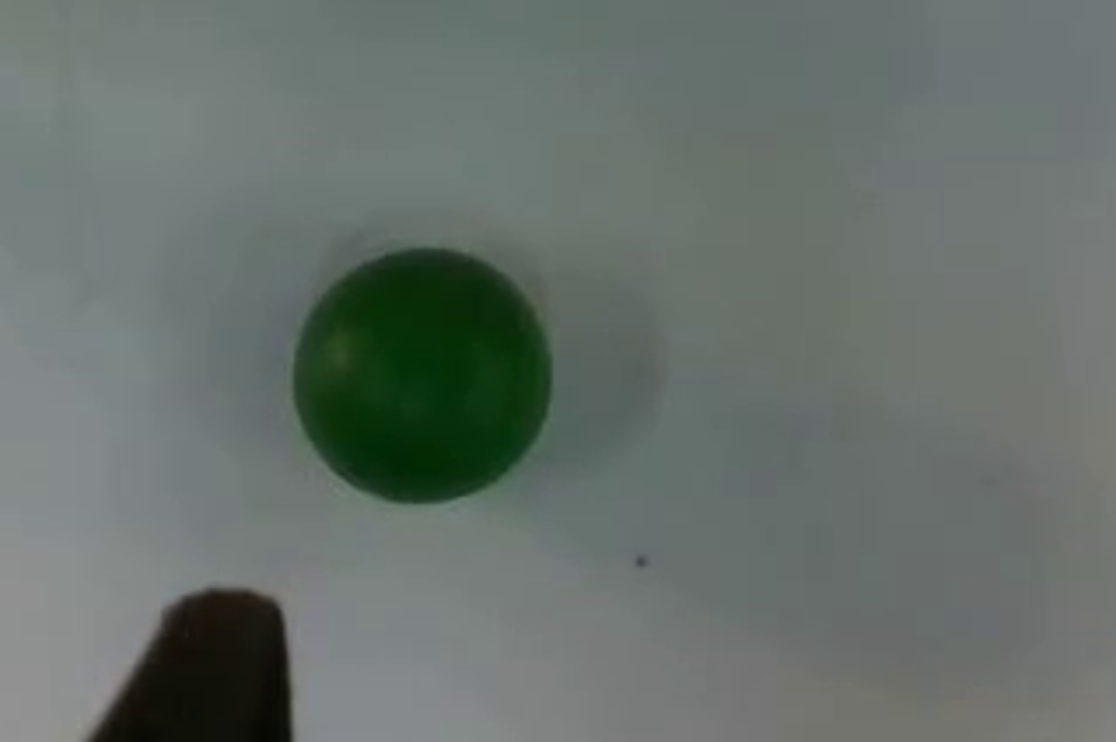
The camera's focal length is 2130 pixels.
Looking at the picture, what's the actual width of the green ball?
Just about 4.4 centimeters.
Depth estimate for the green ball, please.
35.0 centimeters or so.
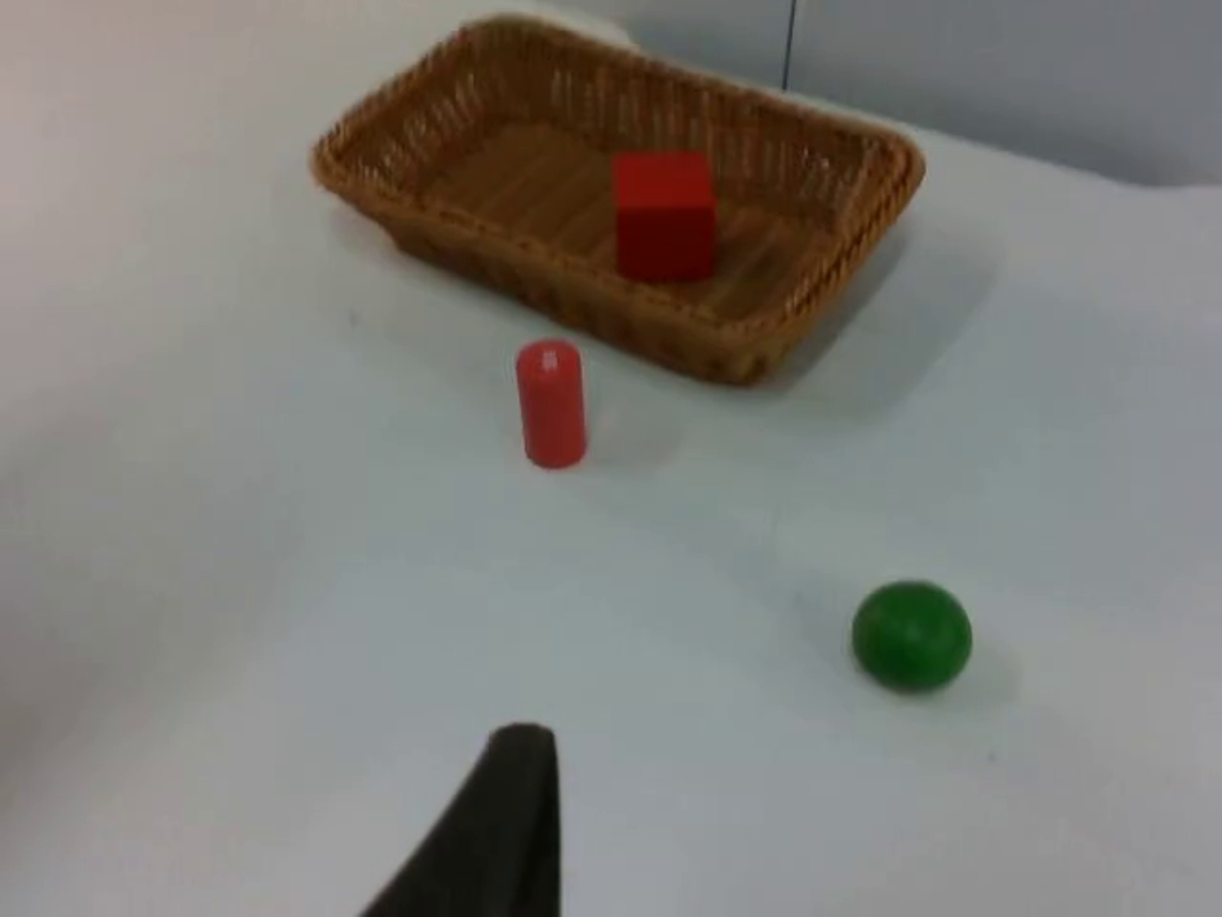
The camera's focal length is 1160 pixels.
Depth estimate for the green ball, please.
43.7 centimeters or so.
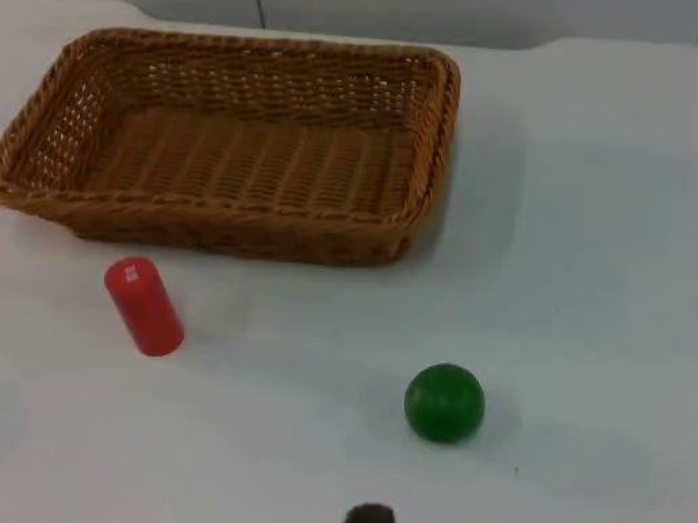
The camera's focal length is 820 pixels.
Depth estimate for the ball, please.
43.6 centimeters or so.
